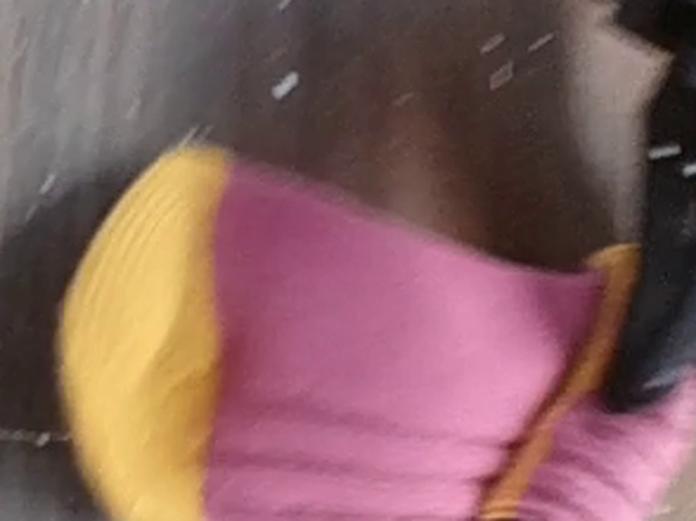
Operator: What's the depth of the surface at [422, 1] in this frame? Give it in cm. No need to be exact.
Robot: About 20 cm.
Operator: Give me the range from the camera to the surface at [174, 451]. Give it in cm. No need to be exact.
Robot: About 13 cm.
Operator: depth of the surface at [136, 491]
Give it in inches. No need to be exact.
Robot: About 5 in.
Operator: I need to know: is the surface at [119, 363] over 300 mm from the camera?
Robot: Nope.
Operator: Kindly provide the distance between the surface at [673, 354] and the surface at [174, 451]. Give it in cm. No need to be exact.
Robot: About 11 cm.
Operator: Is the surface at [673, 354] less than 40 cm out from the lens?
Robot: Yep.
